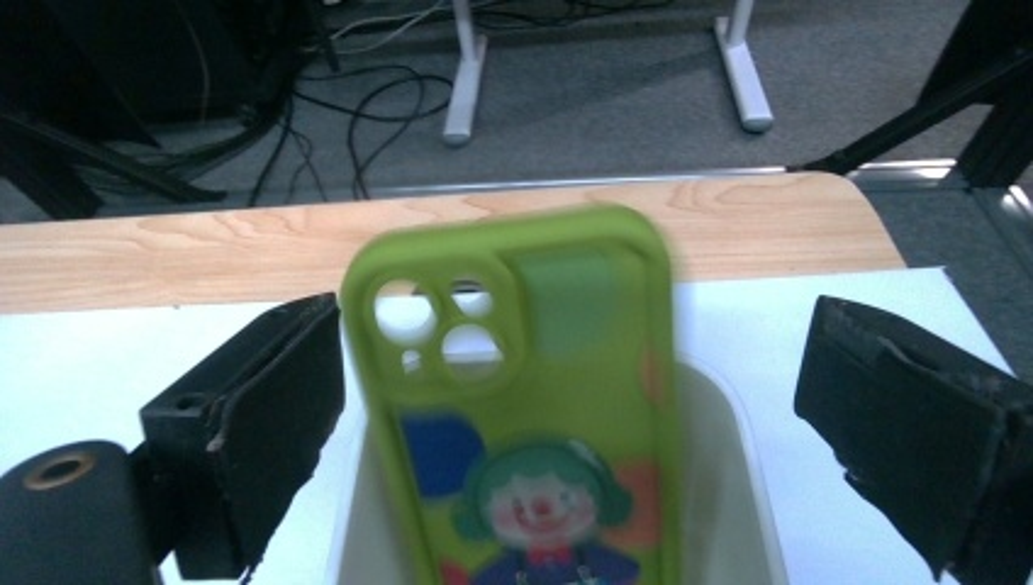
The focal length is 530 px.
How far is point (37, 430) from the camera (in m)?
0.257
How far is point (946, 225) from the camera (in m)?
1.140
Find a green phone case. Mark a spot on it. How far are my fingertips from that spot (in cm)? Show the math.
Where the fingertips would meet: at (557, 322), depth ≈ 11.2 cm
Green phone case: at (537, 415), depth ≈ 12.2 cm
Forward = object depth − fingertip depth = 12.2 − 11.2 = 1.0 cm
Right of the fingertips ≈ -0.4 cm
Down from the fingertips ≈ 2.2 cm
Straight-line distance = √(forward² + right² + down²) = √(1.0² + (-0.4)² + 2.2²) = 2.4 cm
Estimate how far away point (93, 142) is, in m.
1.212
